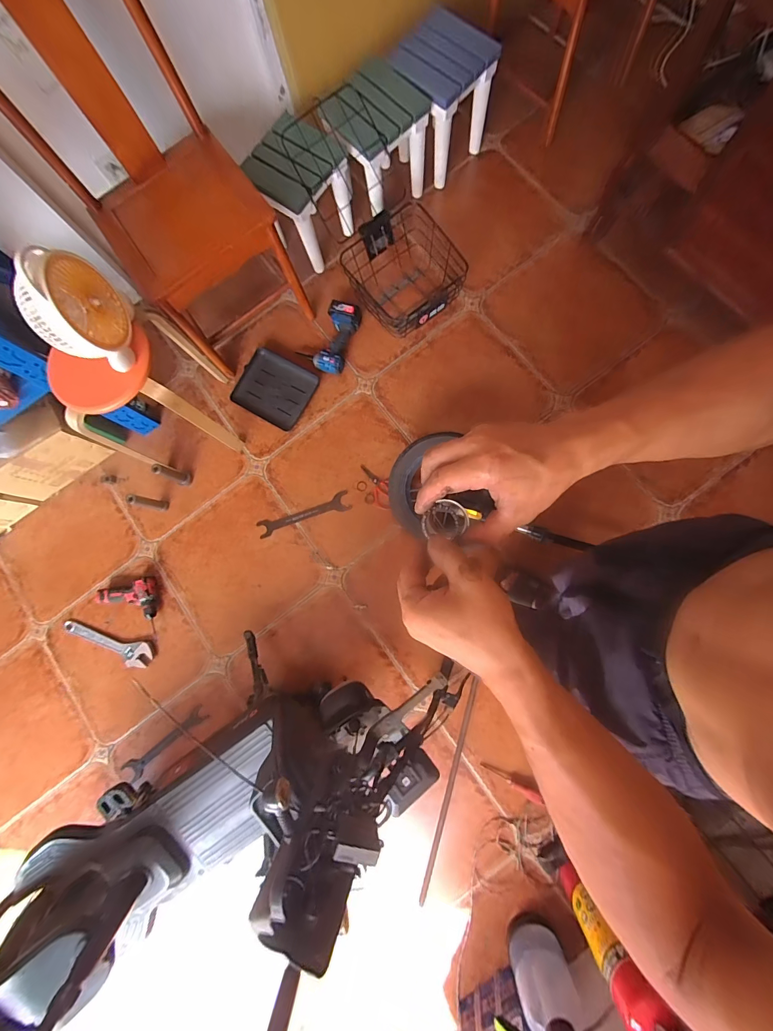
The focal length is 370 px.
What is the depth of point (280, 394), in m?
1.345
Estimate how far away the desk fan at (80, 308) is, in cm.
84.5
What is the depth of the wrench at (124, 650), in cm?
128.8
